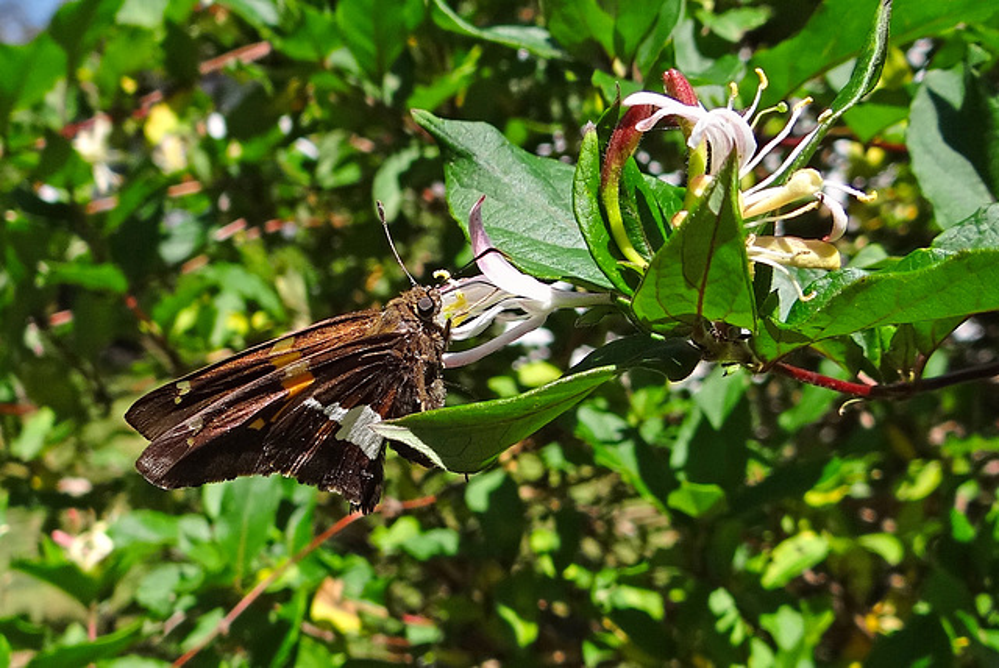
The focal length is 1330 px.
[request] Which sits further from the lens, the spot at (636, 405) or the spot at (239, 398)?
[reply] the spot at (636, 405)
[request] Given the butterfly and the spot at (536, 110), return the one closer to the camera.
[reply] the butterfly
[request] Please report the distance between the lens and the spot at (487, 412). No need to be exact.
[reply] 97 millimetres
